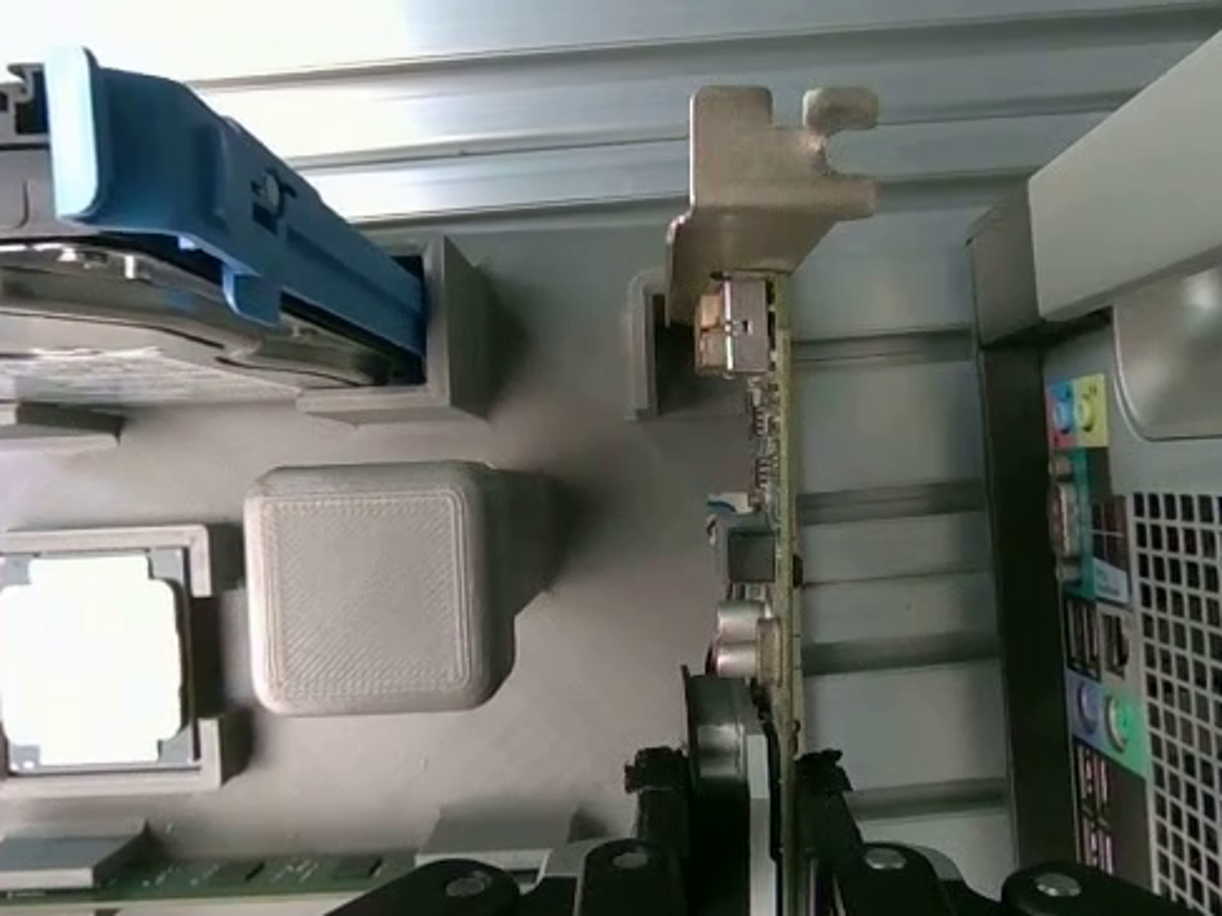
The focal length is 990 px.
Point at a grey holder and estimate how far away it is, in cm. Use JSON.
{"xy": [392, 570], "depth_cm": 11.2}
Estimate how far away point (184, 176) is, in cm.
10.2
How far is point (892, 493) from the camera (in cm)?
25.8
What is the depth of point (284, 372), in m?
0.181
